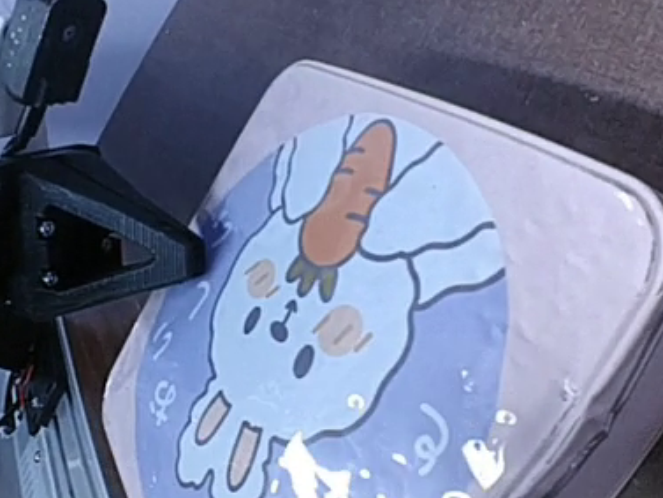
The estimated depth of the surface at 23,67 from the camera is 20.4 cm.
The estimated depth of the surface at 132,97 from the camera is 57.3 cm.
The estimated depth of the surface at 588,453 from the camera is 11.1 cm.
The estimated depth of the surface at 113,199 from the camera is 22.0 cm.
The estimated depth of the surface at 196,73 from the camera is 46.9 cm.
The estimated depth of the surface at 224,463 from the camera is 16.9 cm.
